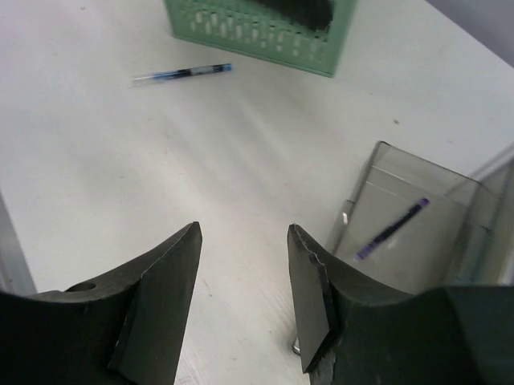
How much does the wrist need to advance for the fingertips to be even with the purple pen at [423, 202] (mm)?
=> The approach depth from the fingertips to the purple pen at [423, 202] is about 153 mm.
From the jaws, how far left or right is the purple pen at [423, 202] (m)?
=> Laterally, the purple pen at [423, 202] lies away from the gripper tips by 0.206 m to the right.
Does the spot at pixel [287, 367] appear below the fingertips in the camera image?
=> Yes.
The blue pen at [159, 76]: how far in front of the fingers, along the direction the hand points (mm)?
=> Looking down the gripper's axis, the fingertips are behind the blue pen at [159, 76] by 336 mm.
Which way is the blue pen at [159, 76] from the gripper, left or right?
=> The blue pen at [159, 76] lies to the gripper's left.
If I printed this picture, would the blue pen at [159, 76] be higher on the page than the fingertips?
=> Yes.
